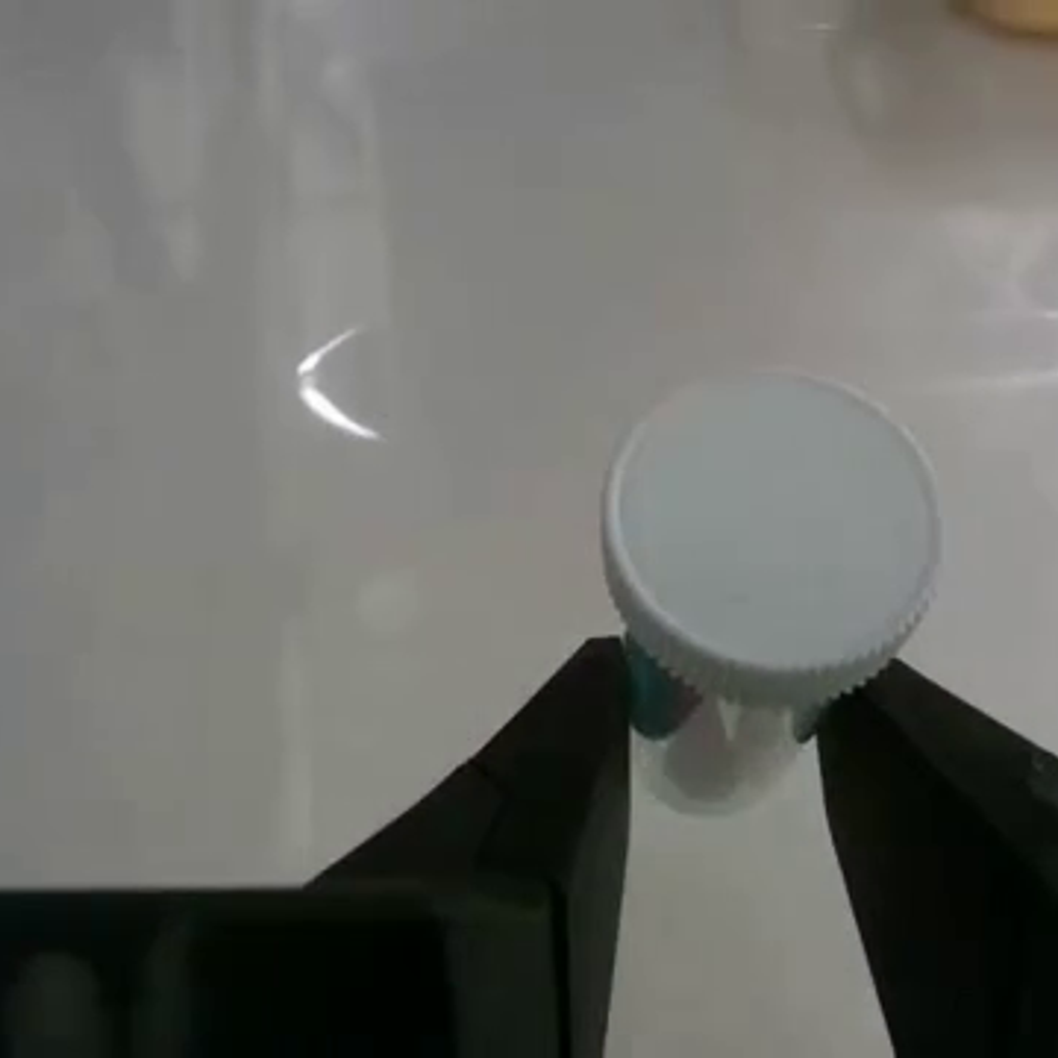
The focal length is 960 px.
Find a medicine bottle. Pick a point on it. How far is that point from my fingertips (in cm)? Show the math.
Where the fingertips would meet: pixel (743, 687), depth ≈ 10.9 cm
Medicine bottle: pixel (765, 574), depth ≈ 6.8 cm
Ahead = object depth − fingertip depth = 6.8 − 10.9 = -4.1 cm
Right of the fingertips ≈ -0.2 cm
Down from the fingertips ≈ -1.5 cm
Distance = √(ahead² + right² + down²) = √((-4.1)² + (-0.2)² + (-1.5)²) = 4.4 cm
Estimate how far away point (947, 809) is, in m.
0.07
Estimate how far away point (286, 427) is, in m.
0.25
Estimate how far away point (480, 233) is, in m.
0.30
